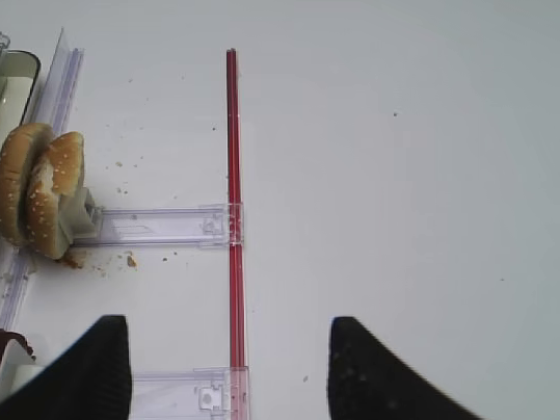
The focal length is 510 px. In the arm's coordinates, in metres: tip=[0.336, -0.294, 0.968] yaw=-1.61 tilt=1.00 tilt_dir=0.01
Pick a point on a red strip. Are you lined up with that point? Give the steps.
Red strip: pixel (238, 355)
Spot straight below the gripper: below the image
Offset right in the image ≈ -0.007 m
Offset up in the image ≈ 0.080 m
Image right, in the arm's axes = (cos(yaw), sin(yaw)) = (cos(-1.61), sin(-1.61)) = (-0.039, -0.999)
Image up, in the arm's axes = (-sin(yaw), cos(yaw)) = (0.999, -0.039)
Move = offset right × image right + offset up × image up = -0.007 × (-0.039, -0.999) + 0.080 × (0.999, -0.039) = (0.080, 0.004) m
Target = tip + move = (0.336, -0.294) + (0.080, 0.004) = (0.416, -0.290) m
Length of the move = √(0.080² + 0.004²) = 0.080 m
Lined up (within 0.02 m)? 0.080 ≥ 0.02, so no
